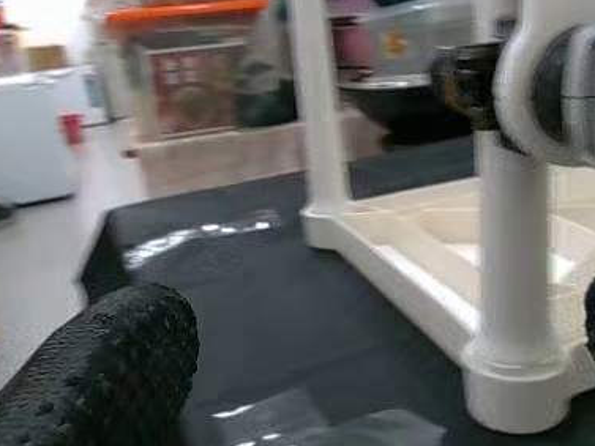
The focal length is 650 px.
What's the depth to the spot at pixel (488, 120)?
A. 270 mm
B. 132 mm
A
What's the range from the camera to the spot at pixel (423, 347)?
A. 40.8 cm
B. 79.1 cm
A
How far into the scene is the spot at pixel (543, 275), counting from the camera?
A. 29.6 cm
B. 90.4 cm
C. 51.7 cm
A
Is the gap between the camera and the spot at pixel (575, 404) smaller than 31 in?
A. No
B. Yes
B
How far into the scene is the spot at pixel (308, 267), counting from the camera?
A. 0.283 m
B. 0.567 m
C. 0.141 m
B
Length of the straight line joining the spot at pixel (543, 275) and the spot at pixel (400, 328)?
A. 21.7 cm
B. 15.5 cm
B
